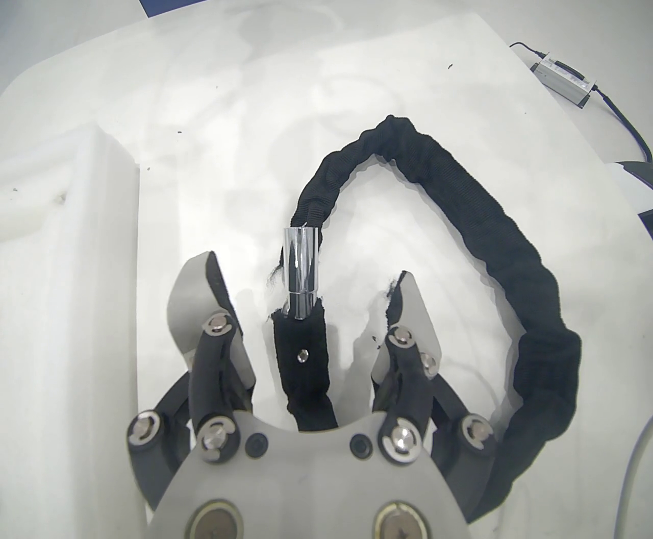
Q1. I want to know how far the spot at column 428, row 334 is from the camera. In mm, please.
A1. It's about 94 mm away.

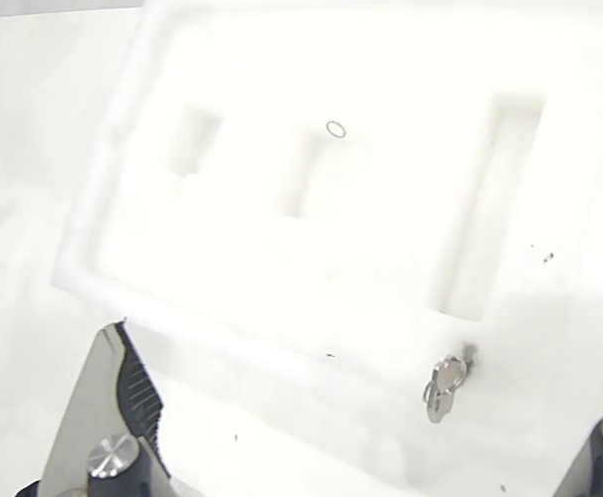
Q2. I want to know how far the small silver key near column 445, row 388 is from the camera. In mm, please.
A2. It's about 160 mm away.

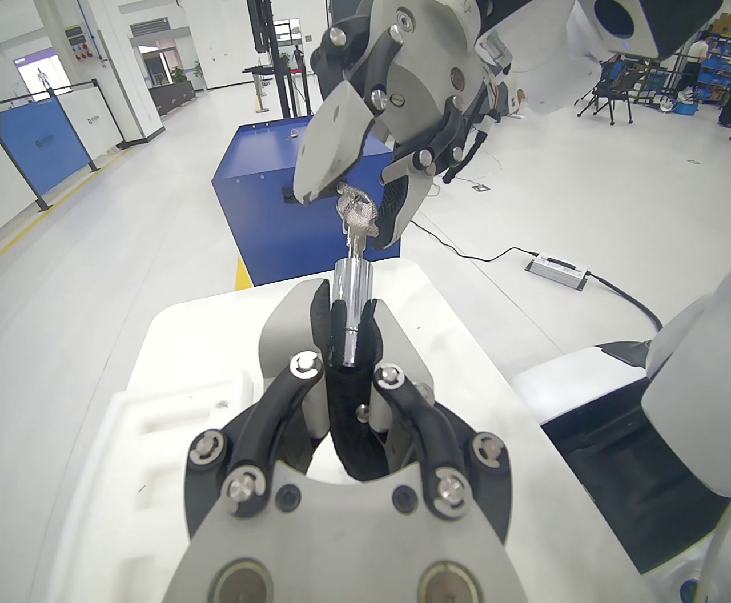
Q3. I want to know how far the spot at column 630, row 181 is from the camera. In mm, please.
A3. It's about 2238 mm away.

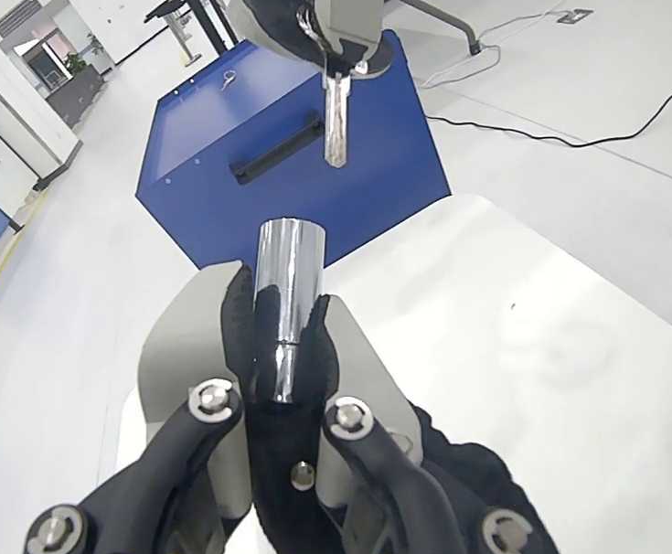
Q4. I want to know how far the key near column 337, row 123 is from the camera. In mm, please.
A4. It's about 149 mm away.

